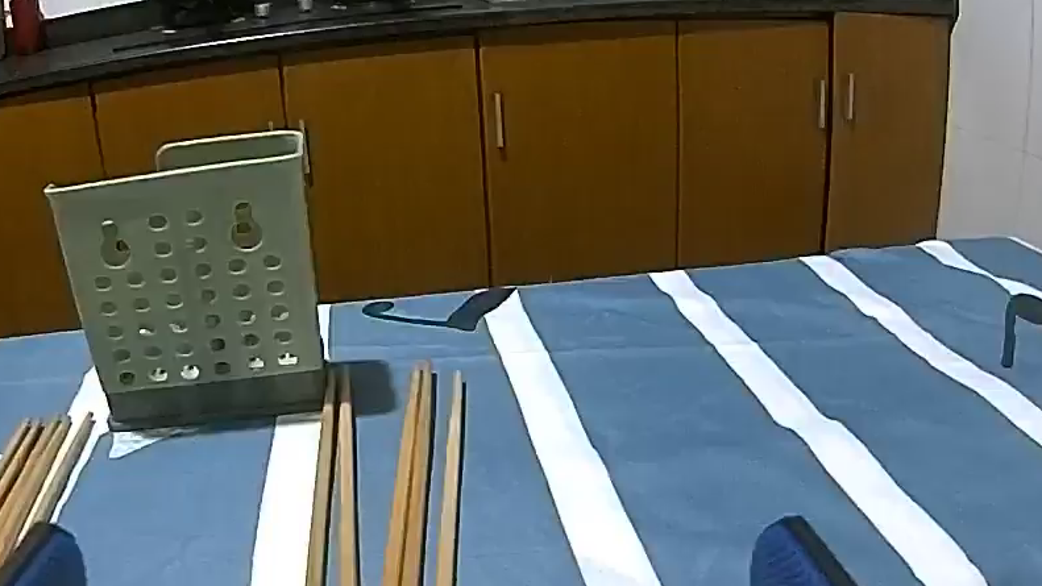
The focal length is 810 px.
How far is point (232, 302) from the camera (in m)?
0.42
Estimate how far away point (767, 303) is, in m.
0.54
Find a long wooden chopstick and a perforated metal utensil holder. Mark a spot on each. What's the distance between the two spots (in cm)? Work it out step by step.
Long wooden chopstick: pixel (451, 468), depth ≈ 37.9 cm
Perforated metal utensil holder: pixel (187, 260), depth ≈ 40.2 cm
Gap in the image plane ≈ 16.7 cm
Depth gap = 40.2 - 37.9 = 2.3 cm
Straight-line distance = √(gap in the image plane² + depth gap²) = √(16.7² + 2.3²) = 16.9 cm
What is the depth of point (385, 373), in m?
0.48
